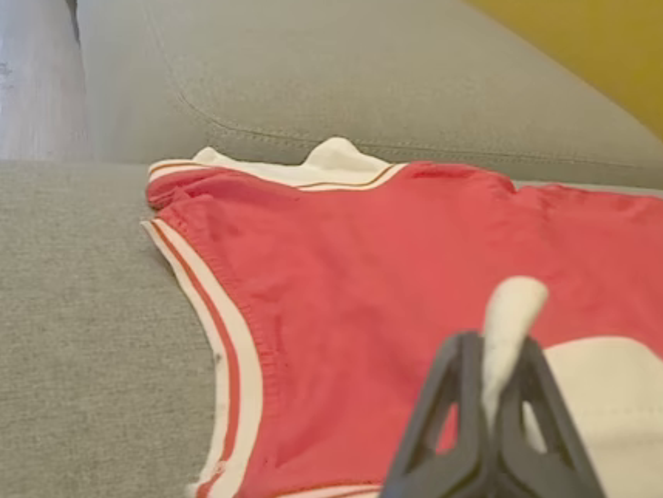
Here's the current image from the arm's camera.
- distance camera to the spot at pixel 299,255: 34.1 centimetres.
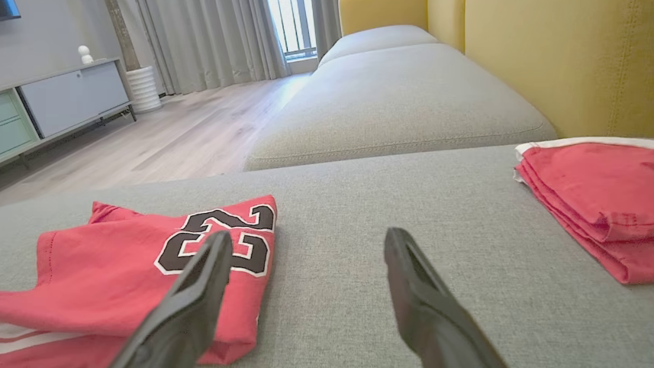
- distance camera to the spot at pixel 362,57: 136.6 centimetres.
